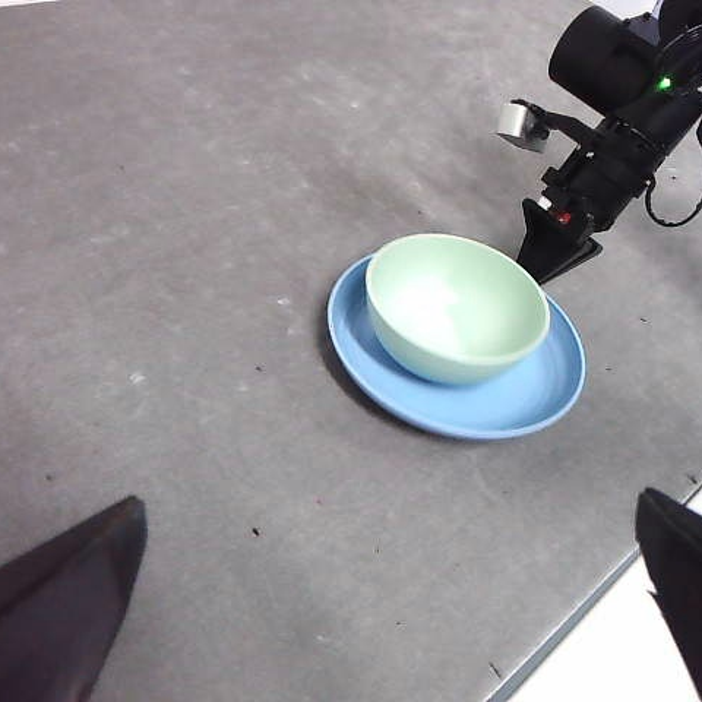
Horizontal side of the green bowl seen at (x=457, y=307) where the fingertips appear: left
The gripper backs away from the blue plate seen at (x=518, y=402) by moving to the left.
